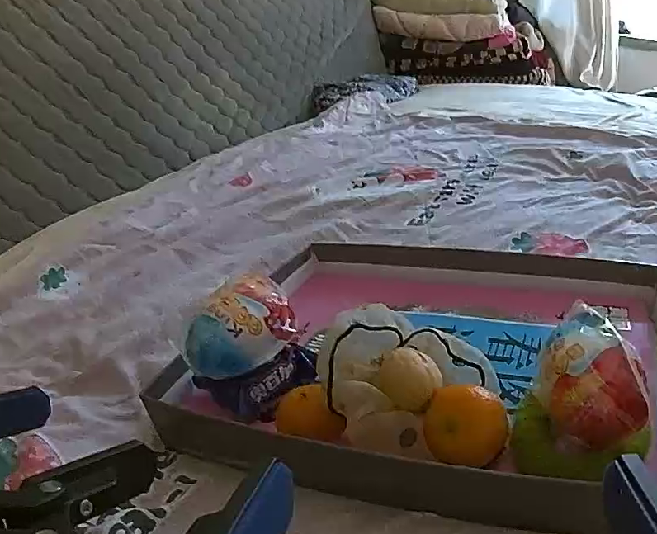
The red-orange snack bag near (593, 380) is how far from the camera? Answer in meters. About 0.185 meters
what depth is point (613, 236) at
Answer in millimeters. About 454 millimeters
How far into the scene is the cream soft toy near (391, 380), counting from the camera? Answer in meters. About 0.235 meters
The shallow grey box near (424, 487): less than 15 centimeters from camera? No
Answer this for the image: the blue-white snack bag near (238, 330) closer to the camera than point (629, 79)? Yes
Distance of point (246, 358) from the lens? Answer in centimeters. About 27.3 centimeters
